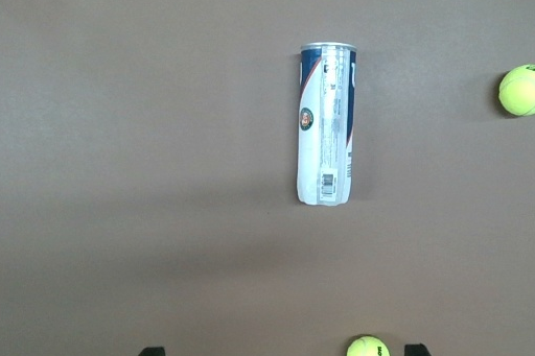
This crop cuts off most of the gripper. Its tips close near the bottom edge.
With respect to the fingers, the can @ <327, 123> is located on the right.
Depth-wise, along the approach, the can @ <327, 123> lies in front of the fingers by 14.9 in.
